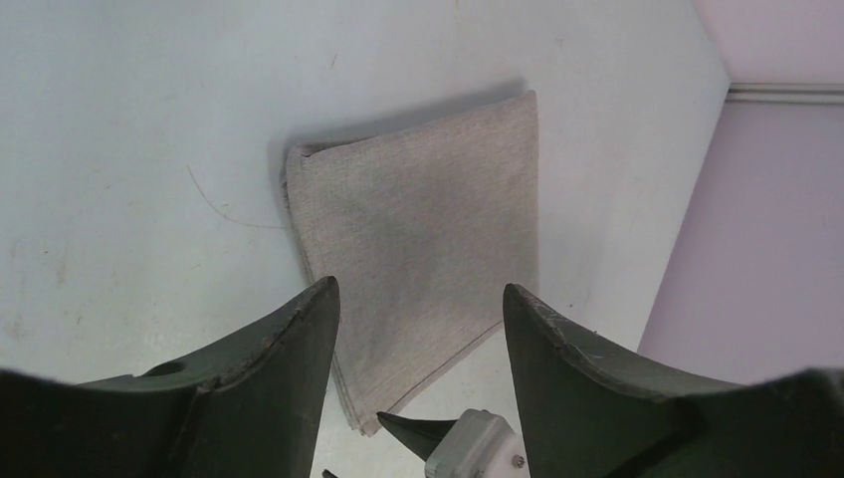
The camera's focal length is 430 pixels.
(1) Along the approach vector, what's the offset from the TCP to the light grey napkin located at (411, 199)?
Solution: 16 cm
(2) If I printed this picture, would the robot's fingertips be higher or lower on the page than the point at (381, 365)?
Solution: higher
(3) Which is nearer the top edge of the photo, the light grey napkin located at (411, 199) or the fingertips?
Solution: the light grey napkin located at (411, 199)
